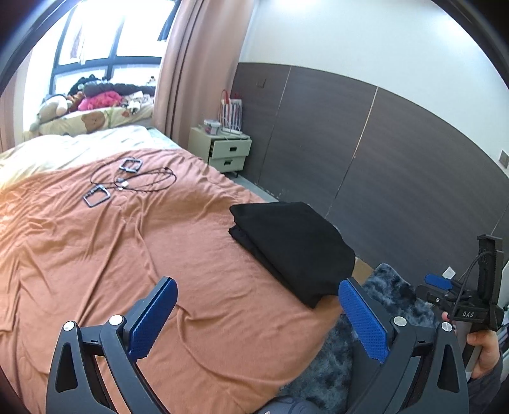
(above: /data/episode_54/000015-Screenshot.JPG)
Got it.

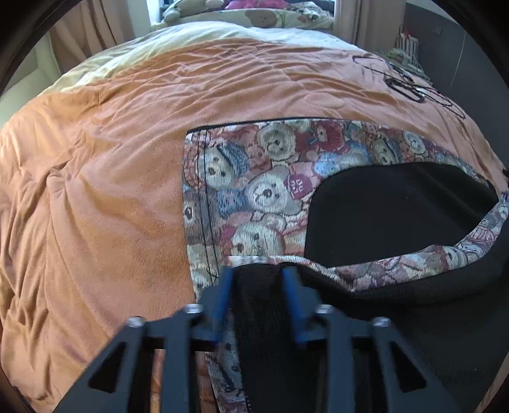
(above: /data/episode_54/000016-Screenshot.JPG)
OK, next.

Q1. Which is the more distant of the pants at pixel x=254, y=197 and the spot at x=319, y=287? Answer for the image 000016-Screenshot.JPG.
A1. pants at pixel x=254, y=197

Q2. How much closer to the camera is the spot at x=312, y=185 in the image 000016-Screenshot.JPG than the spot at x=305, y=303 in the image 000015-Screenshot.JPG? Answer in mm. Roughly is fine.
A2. 238

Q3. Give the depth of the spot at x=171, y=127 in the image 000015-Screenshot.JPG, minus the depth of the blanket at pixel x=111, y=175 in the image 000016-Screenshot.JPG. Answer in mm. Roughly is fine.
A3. 1237

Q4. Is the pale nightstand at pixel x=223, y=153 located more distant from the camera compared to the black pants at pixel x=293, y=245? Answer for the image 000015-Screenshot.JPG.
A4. yes

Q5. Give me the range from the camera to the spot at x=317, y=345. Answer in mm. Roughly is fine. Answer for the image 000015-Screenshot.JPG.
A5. 323

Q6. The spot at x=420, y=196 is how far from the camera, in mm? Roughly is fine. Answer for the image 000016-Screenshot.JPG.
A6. 140

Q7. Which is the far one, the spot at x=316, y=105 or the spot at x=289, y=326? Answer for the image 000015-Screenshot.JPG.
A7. spot at x=316, y=105

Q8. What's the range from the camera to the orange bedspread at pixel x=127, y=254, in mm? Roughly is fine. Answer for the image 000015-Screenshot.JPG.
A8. 377

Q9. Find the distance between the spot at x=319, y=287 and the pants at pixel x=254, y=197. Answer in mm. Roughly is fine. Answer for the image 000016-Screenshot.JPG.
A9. 76

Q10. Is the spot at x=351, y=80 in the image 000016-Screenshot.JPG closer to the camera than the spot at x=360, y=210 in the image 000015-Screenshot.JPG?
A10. yes

